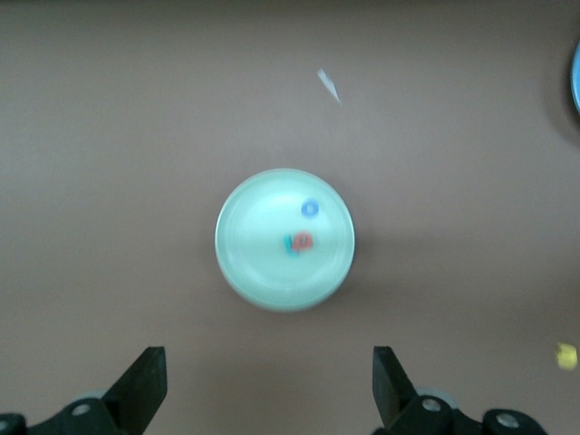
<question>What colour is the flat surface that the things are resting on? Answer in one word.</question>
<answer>Brown</answer>
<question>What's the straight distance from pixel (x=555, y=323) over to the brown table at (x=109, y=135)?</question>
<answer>It's about 71.4 cm.</answer>
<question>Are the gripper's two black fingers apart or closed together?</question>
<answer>Apart, wide open</answer>
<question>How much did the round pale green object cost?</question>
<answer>Can't tell from the photo</answer>
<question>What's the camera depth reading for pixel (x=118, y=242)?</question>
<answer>About 53.9 cm.</answer>
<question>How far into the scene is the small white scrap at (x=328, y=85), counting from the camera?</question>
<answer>Roughly 49.3 cm from the viewpoint.</answer>
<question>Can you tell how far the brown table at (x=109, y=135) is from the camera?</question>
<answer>Roughly 52.1 cm.</answer>
